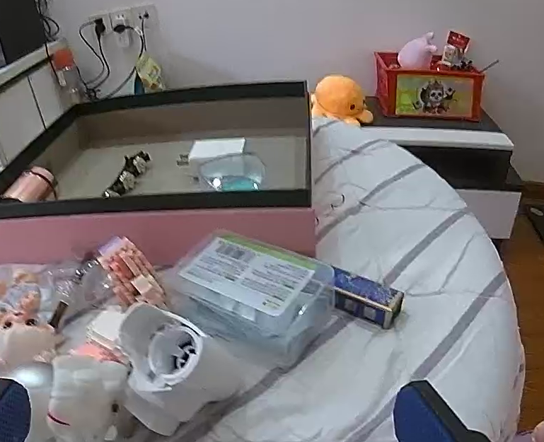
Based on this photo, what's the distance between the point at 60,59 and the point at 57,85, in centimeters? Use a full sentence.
The vector from the point at 60,59 to the point at 57,85 has a length of 9.8 cm.
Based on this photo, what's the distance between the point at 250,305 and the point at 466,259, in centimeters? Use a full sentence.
The vector from the point at 250,305 to the point at 466,259 has a length of 16.6 cm.
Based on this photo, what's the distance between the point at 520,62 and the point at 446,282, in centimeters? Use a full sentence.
The vector from the point at 520,62 to the point at 446,282 has a length of 149.2 cm.
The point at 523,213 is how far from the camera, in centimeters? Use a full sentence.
The distance from the camera to the point at 523,213 is 155.0 cm.
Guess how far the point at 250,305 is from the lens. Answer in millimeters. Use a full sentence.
From where the picture was taken, the point at 250,305 is about 227 mm away.
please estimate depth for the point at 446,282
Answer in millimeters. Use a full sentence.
The point at 446,282 sits 274 mm from the camera.
